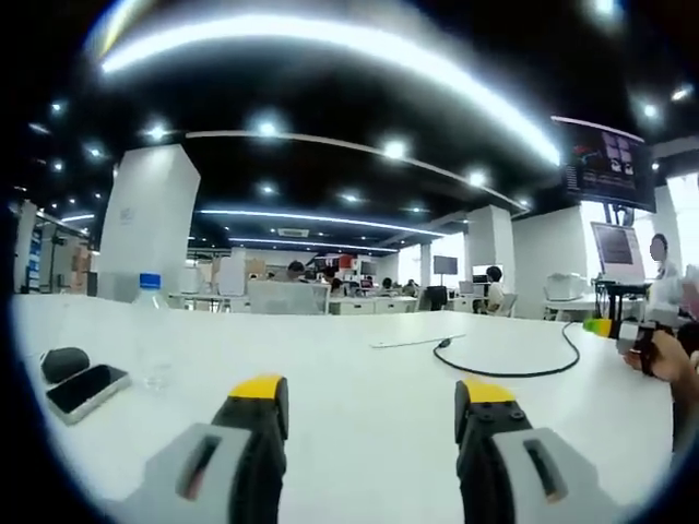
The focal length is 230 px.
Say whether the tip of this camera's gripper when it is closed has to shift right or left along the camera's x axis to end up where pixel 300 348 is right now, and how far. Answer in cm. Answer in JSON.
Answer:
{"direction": "left", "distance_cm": 14.3}

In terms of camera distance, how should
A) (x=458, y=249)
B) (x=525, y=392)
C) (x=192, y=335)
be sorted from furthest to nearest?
(x=458, y=249), (x=192, y=335), (x=525, y=392)

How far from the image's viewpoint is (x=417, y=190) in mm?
4221

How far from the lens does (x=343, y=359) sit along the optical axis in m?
0.421

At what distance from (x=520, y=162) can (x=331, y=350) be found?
12.571 ft

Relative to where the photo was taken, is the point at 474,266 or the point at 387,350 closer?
the point at 387,350

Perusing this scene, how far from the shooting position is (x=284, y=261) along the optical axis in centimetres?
557.4

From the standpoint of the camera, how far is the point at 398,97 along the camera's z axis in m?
2.007

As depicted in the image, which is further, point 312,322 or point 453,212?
point 453,212

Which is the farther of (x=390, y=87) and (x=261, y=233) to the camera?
(x=261, y=233)

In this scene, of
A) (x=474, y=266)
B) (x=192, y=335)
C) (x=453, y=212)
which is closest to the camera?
(x=192, y=335)

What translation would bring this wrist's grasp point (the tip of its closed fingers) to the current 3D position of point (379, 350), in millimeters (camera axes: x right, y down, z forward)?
(33, 131, 368)

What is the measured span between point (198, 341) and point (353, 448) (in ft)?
1.530

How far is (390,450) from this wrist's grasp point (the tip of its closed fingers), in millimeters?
112

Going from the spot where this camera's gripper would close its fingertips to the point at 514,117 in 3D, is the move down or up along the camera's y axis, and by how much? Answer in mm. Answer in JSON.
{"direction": "up", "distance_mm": 1654}

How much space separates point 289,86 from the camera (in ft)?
5.867

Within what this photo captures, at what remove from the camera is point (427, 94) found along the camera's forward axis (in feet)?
6.232

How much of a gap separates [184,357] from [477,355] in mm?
579

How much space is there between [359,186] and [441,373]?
4.226 meters

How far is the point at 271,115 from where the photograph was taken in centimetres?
219.2

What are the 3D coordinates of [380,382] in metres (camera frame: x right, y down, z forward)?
(0.022, 0.168, 0.314)

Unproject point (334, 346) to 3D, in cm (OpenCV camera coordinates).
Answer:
(-7.4, 18.3, 52.3)

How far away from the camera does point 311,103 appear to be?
2092 millimetres

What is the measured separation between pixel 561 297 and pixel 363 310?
7.106ft

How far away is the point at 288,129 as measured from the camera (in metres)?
2.516

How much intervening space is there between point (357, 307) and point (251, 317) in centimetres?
169.6

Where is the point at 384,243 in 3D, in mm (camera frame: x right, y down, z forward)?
(501, -670, 6020)
